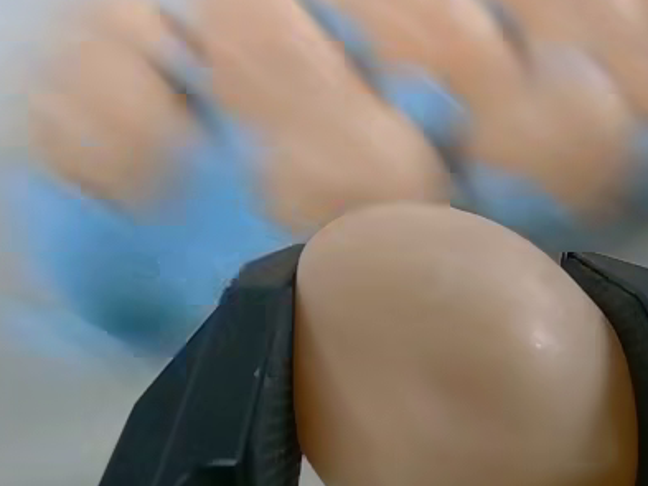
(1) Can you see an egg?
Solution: yep
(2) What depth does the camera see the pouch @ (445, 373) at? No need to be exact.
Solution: not in frame
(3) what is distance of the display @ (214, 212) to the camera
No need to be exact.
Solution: not in frame
